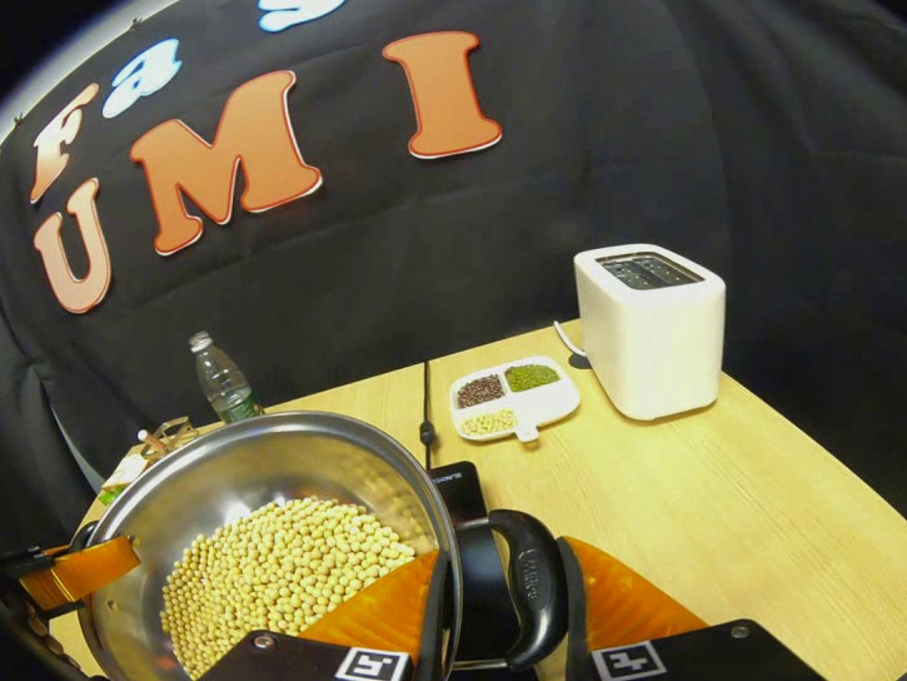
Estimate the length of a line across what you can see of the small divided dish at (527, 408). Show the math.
Physical size: about 15.8 cm
Opposite edges: (452, 418), (576, 387)
Apparent size = sqrt((576 - 452)^2 + (418 - 387)^2) = 128 px
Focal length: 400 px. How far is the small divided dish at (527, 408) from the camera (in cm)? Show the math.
Depth = focal length * physical size / apparent size = 400 * 15.8 / 128 = 49.4 cm
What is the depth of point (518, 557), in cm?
12.4
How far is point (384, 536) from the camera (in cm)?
20.9
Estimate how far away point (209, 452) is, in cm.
23.7
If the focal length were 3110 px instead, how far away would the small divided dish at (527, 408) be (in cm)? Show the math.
Depth = focal length * physical size / apparent size = 3110 * 15.8 / 128 = 383.9 cm
